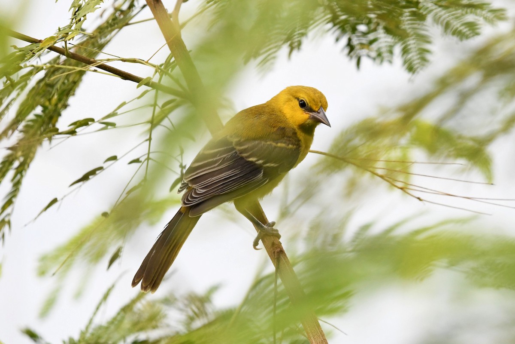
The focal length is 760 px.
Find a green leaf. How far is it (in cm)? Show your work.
Position in the image: (87, 175)
Endpoints: (68, 186), (103, 167)
Apparent size = √((103 − 68)² + (186 − 167)²) = 40 px
True size ≈ 2.4 cm
Depth = focal length × true size / apparent size = 760 × 2.4 / 40 = 45.6 cm
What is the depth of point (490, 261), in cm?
27.8
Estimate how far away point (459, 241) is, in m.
0.282
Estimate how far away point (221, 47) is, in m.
0.306
